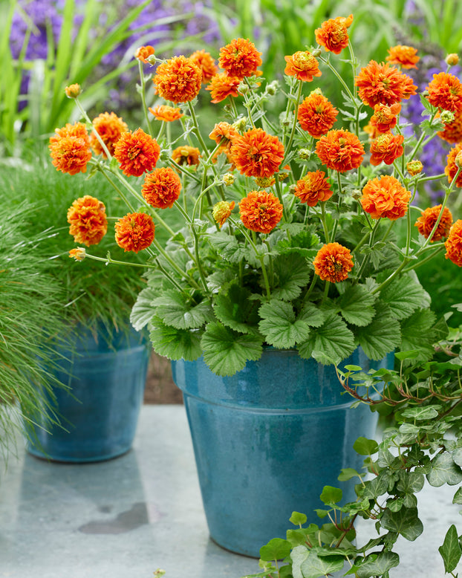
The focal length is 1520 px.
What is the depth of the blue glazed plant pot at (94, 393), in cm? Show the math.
Opposite edges: (99, 323), (99, 461)
Physical span ≈ 16.2 cm
Span in pixels = 461 - 323 = 138 px
Distance from the camera = focal length * physical span / span in pixels = 1520 * 16.2 / 138 = 178.4 cm
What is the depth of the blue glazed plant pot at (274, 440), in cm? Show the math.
Opposite edges: (266, 348), (266, 543)
Physical span ≈ 19.4 cm
Span in pixels = 543 - 348 = 195 px
Distance from the camera = focal length * physical span / span in pixels = 1520 * 19.4 / 195 = 151.2 cm
